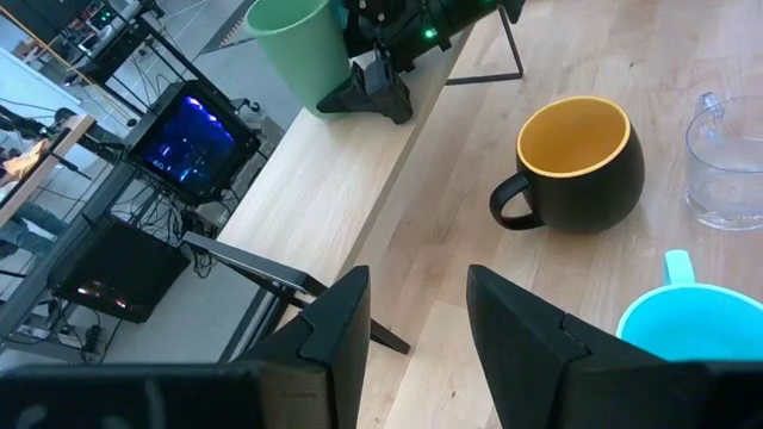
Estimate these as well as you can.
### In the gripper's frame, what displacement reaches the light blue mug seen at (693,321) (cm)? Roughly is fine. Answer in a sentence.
In the end effector's own frame, reaching the light blue mug seen at (693,321) takes a move of 20 cm right, 10 cm down and 12 cm forward.

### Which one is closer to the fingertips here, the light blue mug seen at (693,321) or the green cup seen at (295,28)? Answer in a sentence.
The hand is nearer to either the light blue mug seen at (693,321) or the green cup seen at (295,28), and that one is the light blue mug.

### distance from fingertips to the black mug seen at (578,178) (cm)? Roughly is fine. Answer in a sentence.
Measured at the fingertips, my distance to the black mug seen at (578,178) is 24 cm.

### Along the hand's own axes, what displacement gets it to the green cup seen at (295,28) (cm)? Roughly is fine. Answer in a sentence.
In gripper coordinates, the offset from the fingertips to the green cup seen at (295,28) is 9 cm left, 10 cm up and 28 cm forward.

